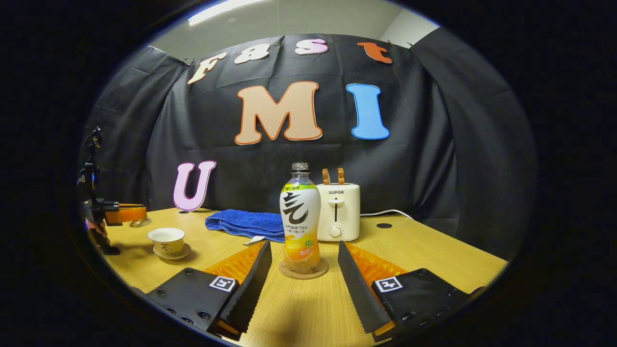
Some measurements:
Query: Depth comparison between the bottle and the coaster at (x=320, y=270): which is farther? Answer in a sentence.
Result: Comparing the bottle with the coaster at (x=320, y=270), the object at greater depth is the coaster.
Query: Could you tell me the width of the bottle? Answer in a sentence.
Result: From the image, the width of the bottle is estimated at 55 millimeters.
